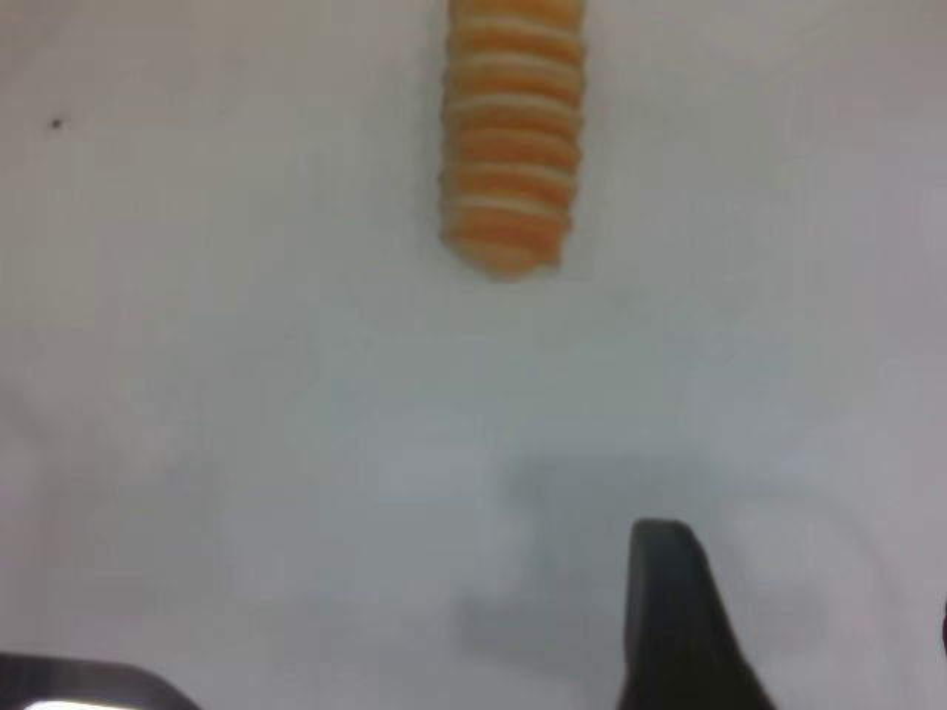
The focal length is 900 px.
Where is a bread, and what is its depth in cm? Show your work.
Position in the image: (512, 139)
Opposite edges: (444, 137), (580, 140)
Apparent span = √((580 - 444)² + (140 - 137)²) = 136 px
Physical span ≈ 6.0 cm
Depth = focal length · physical span / apparent span = 900 · 6.0 / 136 = 39.7 cm
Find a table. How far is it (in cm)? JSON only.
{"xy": [222, 370], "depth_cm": 41.1}
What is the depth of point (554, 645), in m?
0.40
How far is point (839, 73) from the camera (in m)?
0.44
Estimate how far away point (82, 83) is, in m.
0.43
